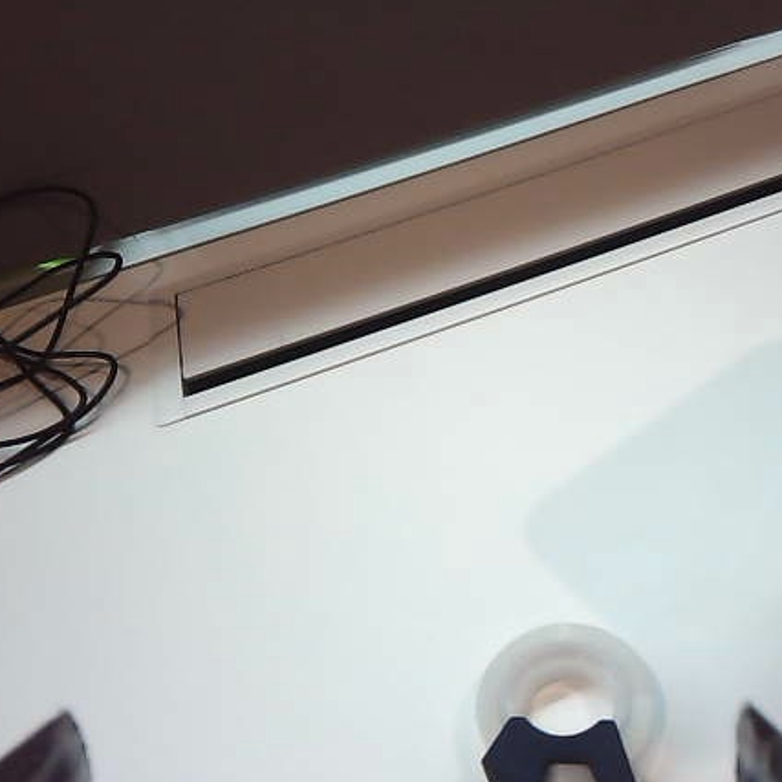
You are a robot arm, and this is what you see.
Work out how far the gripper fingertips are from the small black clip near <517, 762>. Roughly 12.8 centimetres.
